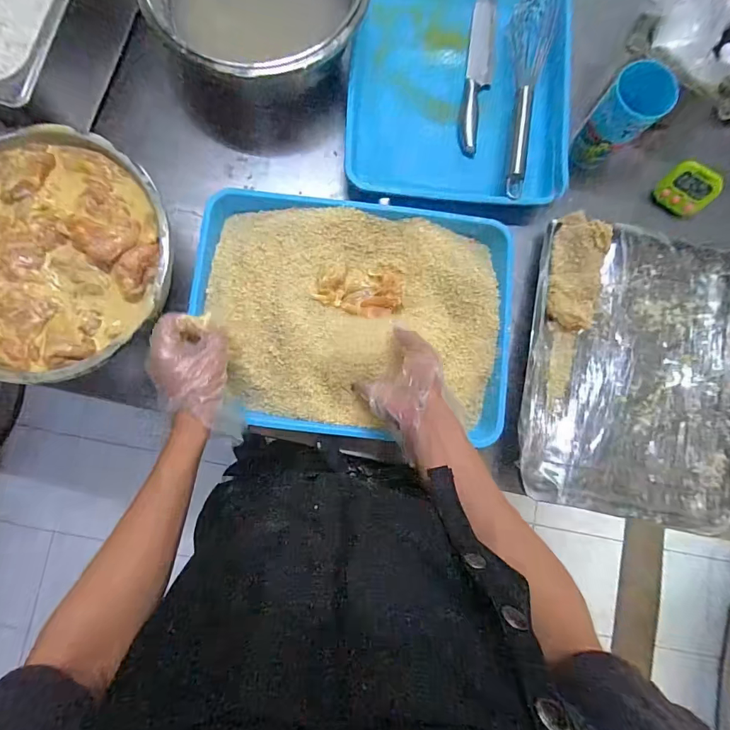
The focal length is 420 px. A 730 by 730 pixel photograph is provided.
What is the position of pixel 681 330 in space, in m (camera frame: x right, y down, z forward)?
(0.418, -0.046, 0.580)

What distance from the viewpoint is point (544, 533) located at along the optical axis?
4.534 ft

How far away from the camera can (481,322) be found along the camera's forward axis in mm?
561

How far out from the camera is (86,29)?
1.760 ft

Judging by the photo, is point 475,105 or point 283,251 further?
point 475,105

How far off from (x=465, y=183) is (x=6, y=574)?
174.9 cm

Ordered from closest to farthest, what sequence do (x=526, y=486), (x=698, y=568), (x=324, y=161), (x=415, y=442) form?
1. (x=415, y=442)
2. (x=526, y=486)
3. (x=324, y=161)
4. (x=698, y=568)

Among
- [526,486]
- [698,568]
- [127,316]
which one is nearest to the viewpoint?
[127,316]

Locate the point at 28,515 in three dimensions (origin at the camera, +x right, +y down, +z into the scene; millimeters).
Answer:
(-1107, 496, 1336)

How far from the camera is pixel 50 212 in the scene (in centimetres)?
46.0

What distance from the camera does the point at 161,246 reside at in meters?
0.455

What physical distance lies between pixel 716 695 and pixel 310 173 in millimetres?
1790

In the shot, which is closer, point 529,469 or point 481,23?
point 529,469

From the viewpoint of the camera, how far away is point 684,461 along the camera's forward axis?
1.816 ft

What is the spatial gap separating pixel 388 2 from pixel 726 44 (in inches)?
18.31

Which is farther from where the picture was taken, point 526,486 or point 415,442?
point 526,486

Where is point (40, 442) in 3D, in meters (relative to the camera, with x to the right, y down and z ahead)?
(-1.070, 0.256, 1.338)

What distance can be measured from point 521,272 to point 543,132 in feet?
0.661

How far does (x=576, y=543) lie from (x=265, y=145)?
4.709 feet

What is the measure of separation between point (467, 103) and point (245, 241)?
38.0cm

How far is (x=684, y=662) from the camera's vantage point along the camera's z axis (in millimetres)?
1334

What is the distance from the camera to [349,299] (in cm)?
55.3

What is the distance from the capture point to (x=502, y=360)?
1.796 ft
